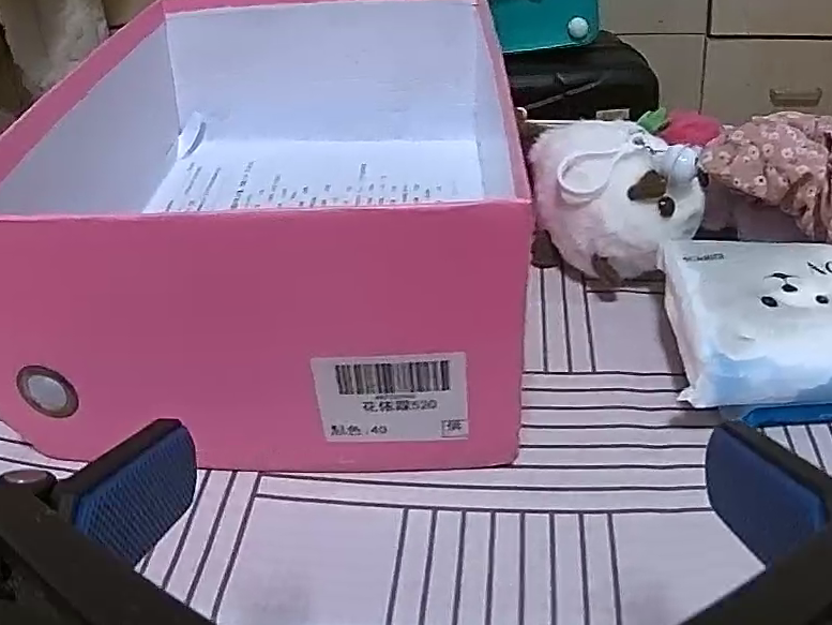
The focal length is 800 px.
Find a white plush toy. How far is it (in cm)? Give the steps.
Pixel: (620, 205)
Edges: (609, 122), (635, 279)
Span in the image = √((635 − 609)² + (279 − 122)²) = 159 px
Real span ≈ 7.7 cm
Depth = focal length × real span / span in the image = 800 × 7.7 / 159 = 38.7 cm
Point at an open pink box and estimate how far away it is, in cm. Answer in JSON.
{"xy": [259, 310], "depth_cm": 24.2}
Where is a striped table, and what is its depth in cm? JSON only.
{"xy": [540, 524], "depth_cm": 25.5}
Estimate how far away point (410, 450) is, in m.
0.275
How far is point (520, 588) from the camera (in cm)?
23.4
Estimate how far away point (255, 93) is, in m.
0.483
